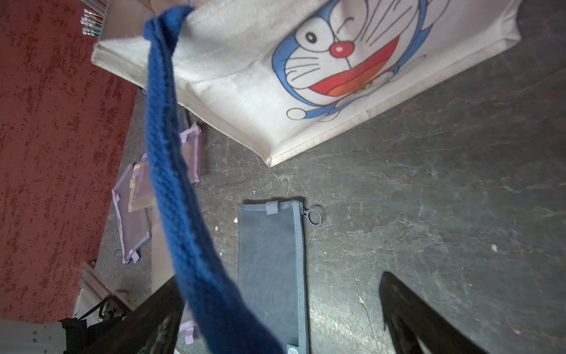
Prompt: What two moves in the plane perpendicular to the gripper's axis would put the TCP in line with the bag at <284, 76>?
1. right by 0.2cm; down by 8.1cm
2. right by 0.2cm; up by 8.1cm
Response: 2

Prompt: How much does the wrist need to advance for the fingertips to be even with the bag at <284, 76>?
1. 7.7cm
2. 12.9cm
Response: 2

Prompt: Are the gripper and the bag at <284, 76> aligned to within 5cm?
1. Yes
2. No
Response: 2

